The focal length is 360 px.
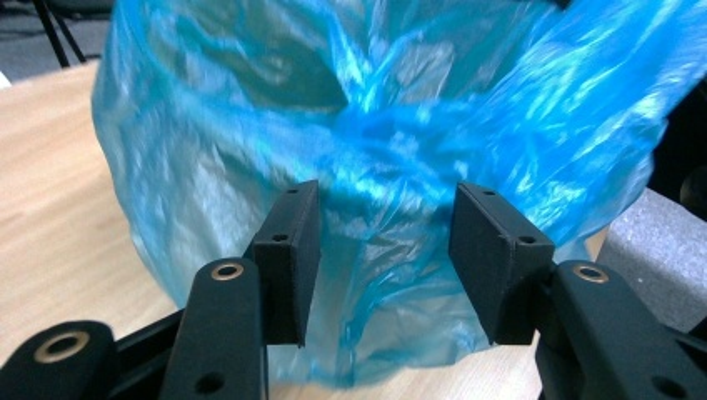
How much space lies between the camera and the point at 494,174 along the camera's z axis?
0.13 m

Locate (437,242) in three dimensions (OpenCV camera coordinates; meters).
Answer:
(0.027, 0.013, 0.115)

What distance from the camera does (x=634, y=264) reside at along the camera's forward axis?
3.828ft

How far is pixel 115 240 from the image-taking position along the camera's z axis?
0.30m

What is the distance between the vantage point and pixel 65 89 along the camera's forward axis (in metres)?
0.41

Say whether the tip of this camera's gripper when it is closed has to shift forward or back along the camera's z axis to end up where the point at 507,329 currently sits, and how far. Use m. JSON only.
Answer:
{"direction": "back", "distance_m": 0.035}

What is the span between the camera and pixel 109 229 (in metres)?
0.31

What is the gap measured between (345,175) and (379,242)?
0.02 m

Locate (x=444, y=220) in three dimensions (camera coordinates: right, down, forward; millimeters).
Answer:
(28, 6, 112)

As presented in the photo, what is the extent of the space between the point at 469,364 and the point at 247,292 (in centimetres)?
26.0

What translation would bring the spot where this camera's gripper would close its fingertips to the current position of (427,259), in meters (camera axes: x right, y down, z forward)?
(0.014, 0.012, 0.003)

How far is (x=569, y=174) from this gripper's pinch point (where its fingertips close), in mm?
81

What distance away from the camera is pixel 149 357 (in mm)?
64

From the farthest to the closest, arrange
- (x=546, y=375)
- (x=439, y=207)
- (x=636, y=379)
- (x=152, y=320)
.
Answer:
(x=152, y=320) → (x=439, y=207) → (x=546, y=375) → (x=636, y=379)

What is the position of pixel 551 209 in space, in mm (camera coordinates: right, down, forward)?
(73, 3, 132)

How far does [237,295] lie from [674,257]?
1.60 m

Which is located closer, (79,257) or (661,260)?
(79,257)

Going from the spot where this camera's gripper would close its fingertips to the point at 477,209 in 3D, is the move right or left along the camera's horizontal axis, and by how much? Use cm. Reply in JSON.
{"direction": "right", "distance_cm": 2.1}

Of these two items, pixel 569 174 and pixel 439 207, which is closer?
pixel 439 207

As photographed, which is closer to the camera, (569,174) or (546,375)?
(546,375)

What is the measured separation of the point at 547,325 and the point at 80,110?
0.48 metres

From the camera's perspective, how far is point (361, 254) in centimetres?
11.4

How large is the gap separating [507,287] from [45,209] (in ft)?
1.24

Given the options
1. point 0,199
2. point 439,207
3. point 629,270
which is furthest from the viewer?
point 629,270

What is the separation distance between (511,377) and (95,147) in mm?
434

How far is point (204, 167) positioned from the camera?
138 millimetres

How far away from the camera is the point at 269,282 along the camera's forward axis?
74mm
